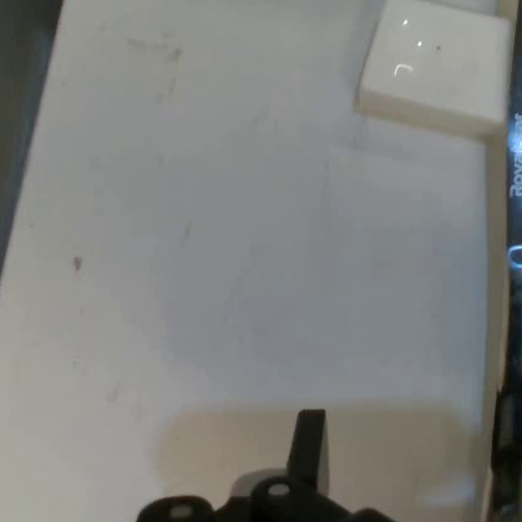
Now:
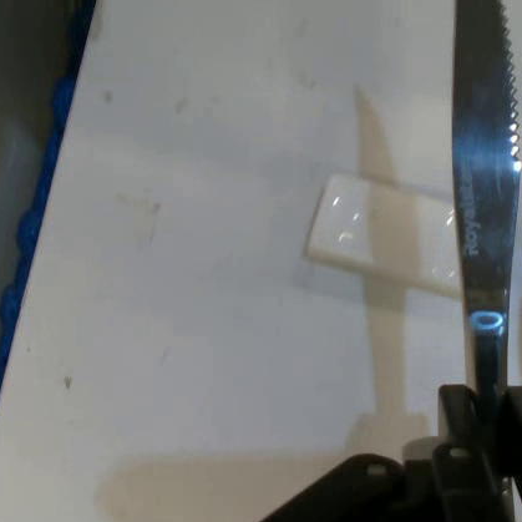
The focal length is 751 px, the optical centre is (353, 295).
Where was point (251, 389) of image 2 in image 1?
[292, 272]
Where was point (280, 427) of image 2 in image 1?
[328, 317]
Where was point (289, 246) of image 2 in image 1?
[337, 97]
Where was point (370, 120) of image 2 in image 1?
out of view
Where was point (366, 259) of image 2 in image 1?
[434, 104]
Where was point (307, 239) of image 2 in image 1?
[358, 84]
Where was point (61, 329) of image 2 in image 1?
[69, 203]
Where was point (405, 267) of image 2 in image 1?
[483, 111]
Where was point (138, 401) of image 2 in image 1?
[160, 287]
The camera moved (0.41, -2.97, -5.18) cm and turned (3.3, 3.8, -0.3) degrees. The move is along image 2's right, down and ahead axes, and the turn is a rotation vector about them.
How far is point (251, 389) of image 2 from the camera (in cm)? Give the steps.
Match in image 1: (292, 272)
Lens distortion: small
Without the rotation = (292, 272) rotated by (-3.3, -3.8, 0.3) degrees = (242, 315)
Disparity in y = 315 - 389 = -74 px
Pixels from centre = 315 - 295 = 20 px
Depth = (focal length × move down - pixels from centre × move ahead) / disparity = (751 × (-2.97) - 20 × (-5.18)) / (-74) = (-2230.47 - (-103.6)) / (-74) = -2126.87 / (-74) = 28.7 cm
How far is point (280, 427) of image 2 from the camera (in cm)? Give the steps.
Match in image 1: (328, 317)
Lens distortion: small
Without the rotation = (328, 317) rotated by (-3.3, -3.8, 0.3) degrees = (278, 360)
Disparity in y = 360 - 427 = -67 px
Pixels from centre = 360 - 295 = 65 px
Depth = (focal length × move down - pixels from centre × move ahead) / disparity = (751 × (-2.97) - 65 × (-5.18)) / (-67) = (-2230.47 - (-336.7)) / (-67) = -1893.77 / (-67) = 28.3 cm
